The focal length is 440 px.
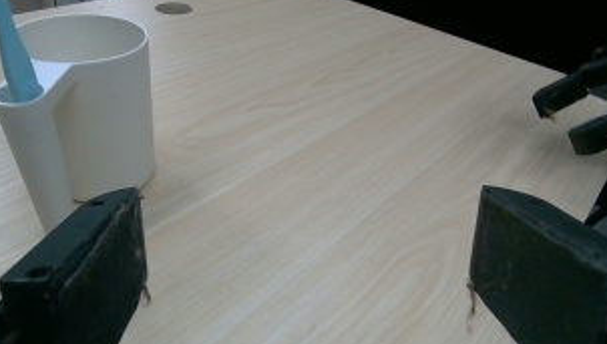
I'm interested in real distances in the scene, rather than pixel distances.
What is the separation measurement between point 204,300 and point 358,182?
0.148 m

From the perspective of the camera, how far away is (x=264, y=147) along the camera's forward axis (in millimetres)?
341

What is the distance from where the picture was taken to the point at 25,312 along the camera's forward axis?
60 millimetres

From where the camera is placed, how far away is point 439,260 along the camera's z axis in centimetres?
27.2

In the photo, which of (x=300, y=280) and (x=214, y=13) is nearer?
(x=300, y=280)

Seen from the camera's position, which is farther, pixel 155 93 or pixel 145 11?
pixel 145 11

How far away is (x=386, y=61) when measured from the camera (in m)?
0.507

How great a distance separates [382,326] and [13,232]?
0.215m

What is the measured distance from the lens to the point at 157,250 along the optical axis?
0.246 m

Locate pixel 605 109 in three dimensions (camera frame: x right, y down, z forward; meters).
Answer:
(0.313, -0.065, 0.473)

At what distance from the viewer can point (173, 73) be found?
0.420 metres

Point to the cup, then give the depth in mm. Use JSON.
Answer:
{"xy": [81, 109], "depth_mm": 223}

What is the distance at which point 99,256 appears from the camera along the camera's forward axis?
0.242ft

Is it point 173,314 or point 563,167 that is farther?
point 563,167

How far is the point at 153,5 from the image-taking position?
568 millimetres

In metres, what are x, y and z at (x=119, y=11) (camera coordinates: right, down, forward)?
(-0.232, -0.203, 0.536)

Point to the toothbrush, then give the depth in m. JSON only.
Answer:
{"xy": [5, 25], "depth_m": 0.159}

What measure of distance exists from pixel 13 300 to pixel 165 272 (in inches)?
7.20

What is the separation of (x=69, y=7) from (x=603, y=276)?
2.010 ft
